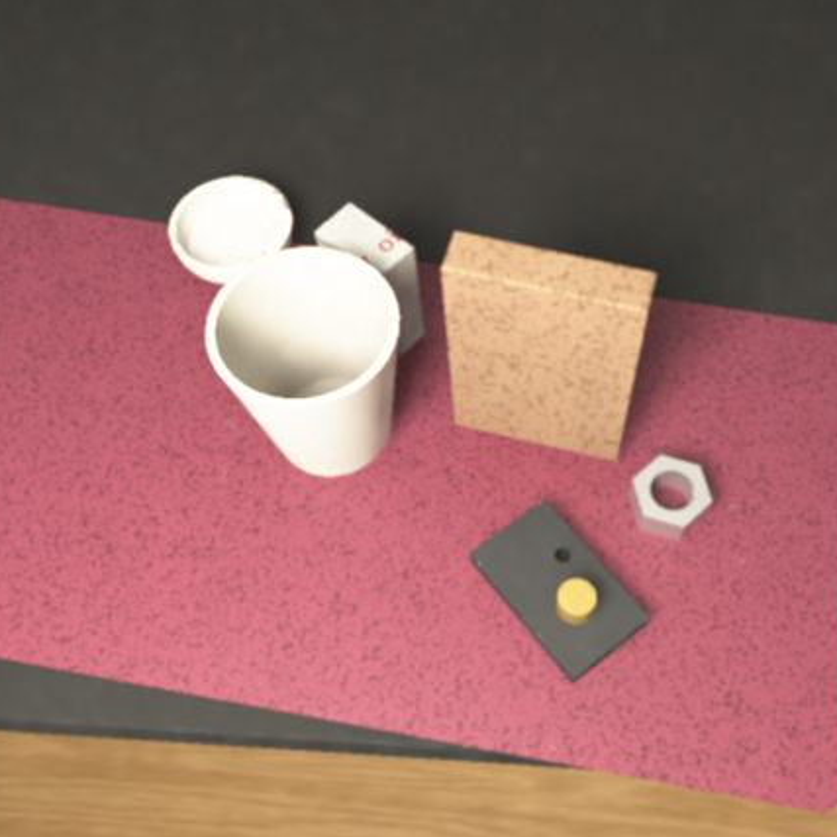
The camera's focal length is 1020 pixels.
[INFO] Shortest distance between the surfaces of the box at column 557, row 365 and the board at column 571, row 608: 31 millimeters
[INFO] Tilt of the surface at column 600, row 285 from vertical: 90°
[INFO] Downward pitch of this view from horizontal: 60°
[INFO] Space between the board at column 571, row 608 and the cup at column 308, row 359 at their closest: 68 millimeters
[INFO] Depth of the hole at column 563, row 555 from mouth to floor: 8 millimeters
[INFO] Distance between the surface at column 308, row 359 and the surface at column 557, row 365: 133 millimeters
